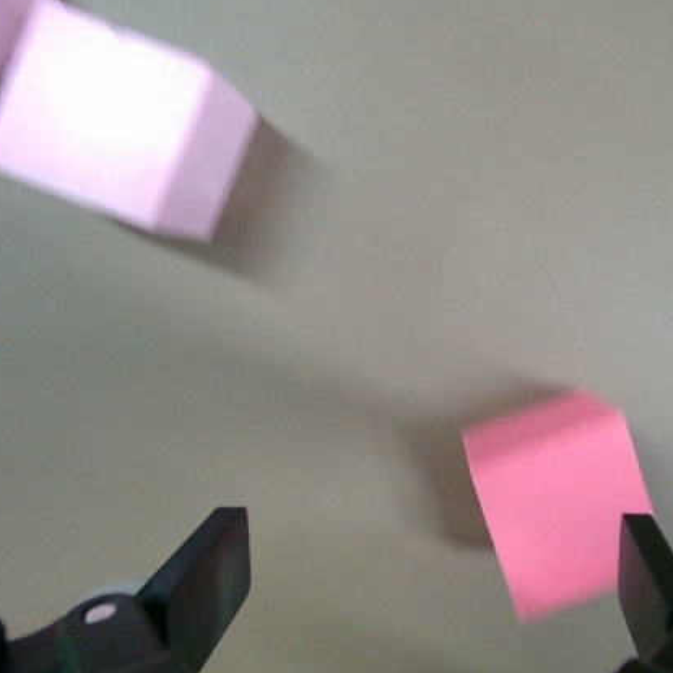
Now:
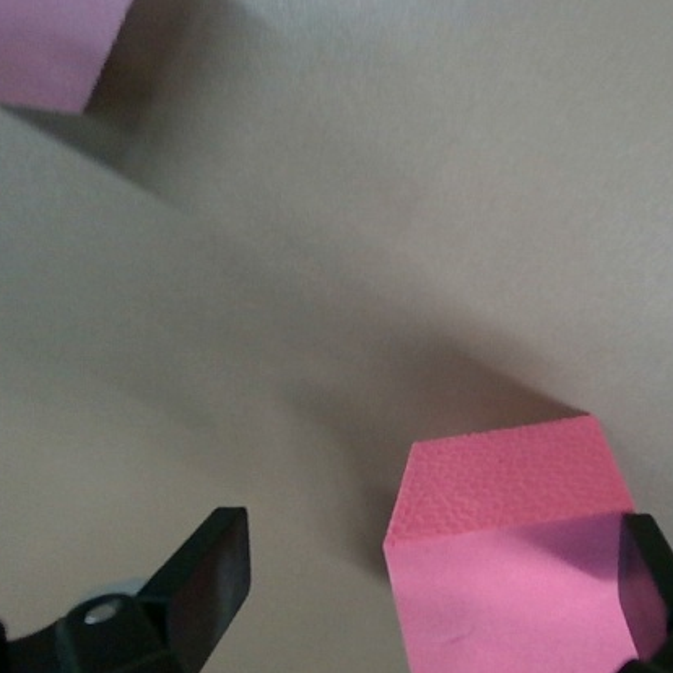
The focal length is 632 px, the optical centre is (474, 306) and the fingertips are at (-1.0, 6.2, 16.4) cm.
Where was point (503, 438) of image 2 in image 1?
[529, 421]
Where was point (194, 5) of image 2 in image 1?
[281, 161]
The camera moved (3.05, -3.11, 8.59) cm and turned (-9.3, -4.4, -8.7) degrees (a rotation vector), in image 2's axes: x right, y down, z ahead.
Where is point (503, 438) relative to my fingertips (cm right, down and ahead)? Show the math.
Same point in image 1: (529, 421)
Lens distortion: small
Without the rotation = (529, 421) rotated by (9.3, 4.4, 8.7) degrees = (567, 329)
Disparity in y = 329 - 438 = -109 px
Pixels from centre = 329 - 306 = 23 px
Depth = (focal length * move down - pixels from centre * move ahead) / disparity = (632 * (-3.11) - 23 * 8.59) / (-109) = (-1965.52 - 197.57) / (-109) = -2163.09 / (-109) = 19.8 cm
Right of the camera = (x - centre x) * depth / focal length = (503 - 474) * 19.8 / 632 = 0.9 cm
Down from the camera = (y - centre y) * depth / focal length = (438 - 306) * 19.8 / 632 = 4.1 cm
Offset = (right, down, depth) - fingertips = (0.9, 4.1, 19.8) - (-1.0, 6.2, 16.4) = (1.9, -2.1, 3.4) cm
Between the fingers? no
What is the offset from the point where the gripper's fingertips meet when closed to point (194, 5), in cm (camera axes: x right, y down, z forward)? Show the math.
Same point in image 1: (281, 161)
Lens distortion: small
Without the rotation = (281, 161) rotated by (9.3, 4.4, 8.7) degrees = (356, 27)
Disparity in x = 356 - 194 = 162 px
Pixels from centre = 356 - 474 = -118 px
Depth = (focal length * move right - pixels from centre * move ahead) / disparity = (632 * 3.05 - (-118) * 8.59) / 162 = (1927.6 - (-1013.62)) / 162 = 2941.22 / 162 = 18.2 cm
Right of the camera = (x - centre x) * depth / focal length = (194 - 474) * 18.2 / 632 = -8.1 cm
Down from the camera = (y - centre y) * depth / focal length = (5 - 306) * 18.2 / 632 = -8.7 cm
Offset = (right, down, depth) - fingertips = (-8.1, -8.7, 18.2) - (-1.0, 6.2, 16.4) = (-7.1, -14.9, 1.8) cm
Between the fingers? no
